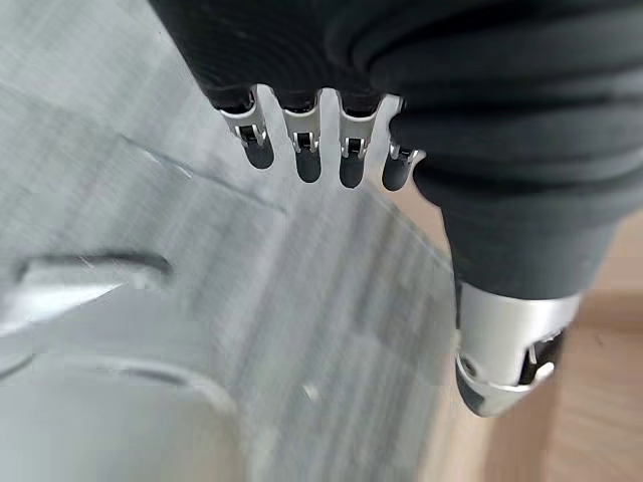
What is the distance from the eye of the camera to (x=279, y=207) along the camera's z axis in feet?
2.088

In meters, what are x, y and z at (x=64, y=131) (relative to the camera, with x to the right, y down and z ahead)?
(-0.431, -0.206, 0.507)

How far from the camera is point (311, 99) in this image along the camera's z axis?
0.437 ft

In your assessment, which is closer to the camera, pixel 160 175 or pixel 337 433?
pixel 160 175

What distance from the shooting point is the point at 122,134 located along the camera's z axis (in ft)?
1.766

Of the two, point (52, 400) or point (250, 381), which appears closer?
point (52, 400)

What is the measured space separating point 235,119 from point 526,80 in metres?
0.118

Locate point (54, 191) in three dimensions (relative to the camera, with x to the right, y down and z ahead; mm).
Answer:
(-438, -105, 496)

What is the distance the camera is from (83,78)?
0.523m

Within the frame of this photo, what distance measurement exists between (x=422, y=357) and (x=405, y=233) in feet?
0.986

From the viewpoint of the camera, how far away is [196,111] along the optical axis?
58.7 cm

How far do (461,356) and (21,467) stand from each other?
0.553ft

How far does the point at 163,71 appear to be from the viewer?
1.874 feet

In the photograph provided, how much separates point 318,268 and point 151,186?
0.344 meters

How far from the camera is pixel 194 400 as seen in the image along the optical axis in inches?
7.13

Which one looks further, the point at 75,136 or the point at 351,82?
the point at 75,136

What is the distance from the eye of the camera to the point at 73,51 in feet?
1.706

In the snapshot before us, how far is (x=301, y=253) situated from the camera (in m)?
0.648

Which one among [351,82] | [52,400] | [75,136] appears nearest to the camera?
[351,82]

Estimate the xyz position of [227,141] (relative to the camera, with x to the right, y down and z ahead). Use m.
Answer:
(-0.198, -0.225, 0.605)

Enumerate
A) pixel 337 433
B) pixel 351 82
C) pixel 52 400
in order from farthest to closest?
pixel 337 433 > pixel 52 400 > pixel 351 82

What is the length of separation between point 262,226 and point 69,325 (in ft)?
1.417

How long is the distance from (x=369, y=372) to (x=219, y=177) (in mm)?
511
